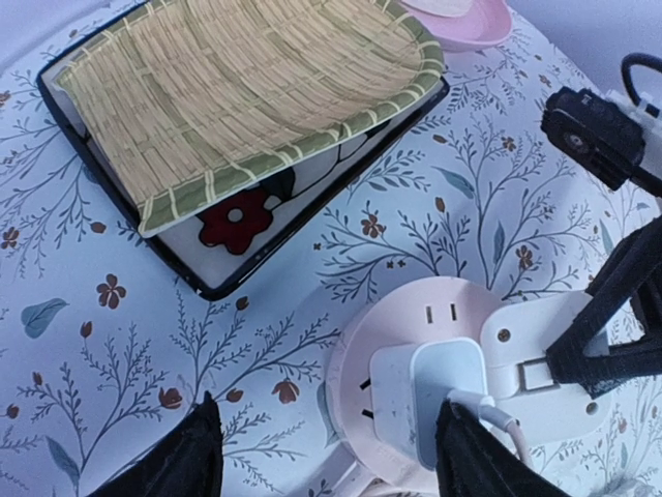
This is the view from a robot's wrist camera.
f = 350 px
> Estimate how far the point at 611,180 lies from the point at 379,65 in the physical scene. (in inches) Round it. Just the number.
6
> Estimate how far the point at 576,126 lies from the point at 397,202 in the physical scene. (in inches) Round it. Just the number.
4
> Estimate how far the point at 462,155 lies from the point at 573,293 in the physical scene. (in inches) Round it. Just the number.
5
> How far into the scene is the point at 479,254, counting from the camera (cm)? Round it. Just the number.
20
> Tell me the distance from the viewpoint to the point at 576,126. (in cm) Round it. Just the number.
13
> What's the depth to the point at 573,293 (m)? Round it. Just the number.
0.12
